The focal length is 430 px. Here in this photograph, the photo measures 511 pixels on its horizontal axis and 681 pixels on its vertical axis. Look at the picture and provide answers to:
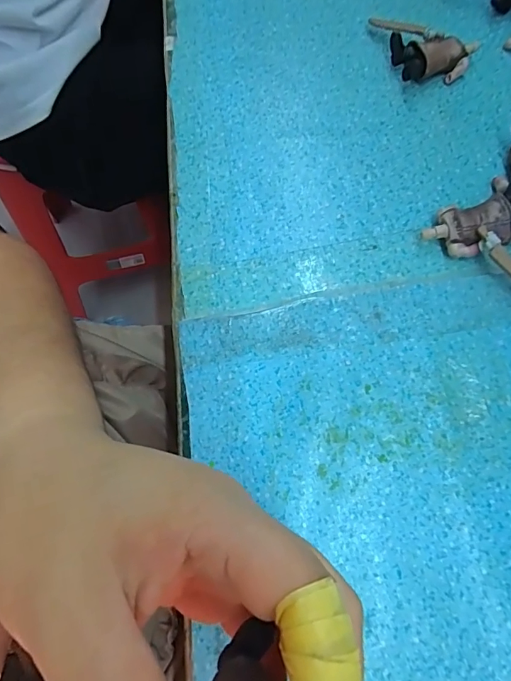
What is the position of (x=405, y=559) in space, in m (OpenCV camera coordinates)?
(0.069, 0.101, 0.200)

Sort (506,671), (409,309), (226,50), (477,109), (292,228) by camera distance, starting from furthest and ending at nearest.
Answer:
(226,50)
(477,109)
(292,228)
(409,309)
(506,671)

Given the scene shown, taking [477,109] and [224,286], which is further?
[477,109]

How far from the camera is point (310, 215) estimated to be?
271 millimetres

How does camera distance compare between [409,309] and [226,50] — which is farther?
[226,50]

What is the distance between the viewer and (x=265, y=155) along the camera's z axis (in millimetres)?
289

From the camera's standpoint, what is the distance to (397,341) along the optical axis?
23.8 centimetres

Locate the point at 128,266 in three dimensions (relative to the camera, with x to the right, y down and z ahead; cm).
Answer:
(-26.2, -15.2, 88.9)

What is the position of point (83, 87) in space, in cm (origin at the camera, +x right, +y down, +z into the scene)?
(-19.2, -28.2, 48.3)

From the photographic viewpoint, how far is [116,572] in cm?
11.1

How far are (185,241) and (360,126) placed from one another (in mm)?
145

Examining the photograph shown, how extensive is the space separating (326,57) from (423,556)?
1.093ft

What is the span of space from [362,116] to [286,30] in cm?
10.2

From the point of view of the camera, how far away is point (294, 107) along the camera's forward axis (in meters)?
0.302

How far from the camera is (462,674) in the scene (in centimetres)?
18.3

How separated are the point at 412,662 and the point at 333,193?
0.249 m

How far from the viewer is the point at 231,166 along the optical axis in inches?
11.29

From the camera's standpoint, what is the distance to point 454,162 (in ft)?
0.923

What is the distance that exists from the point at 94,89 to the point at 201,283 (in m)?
0.366

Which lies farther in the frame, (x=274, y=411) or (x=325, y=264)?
(x=325, y=264)

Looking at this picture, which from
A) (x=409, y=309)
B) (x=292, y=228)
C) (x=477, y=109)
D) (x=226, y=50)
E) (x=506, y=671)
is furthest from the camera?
(x=226, y=50)

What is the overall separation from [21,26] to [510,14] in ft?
1.566

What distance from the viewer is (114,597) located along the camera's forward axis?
0.108 m
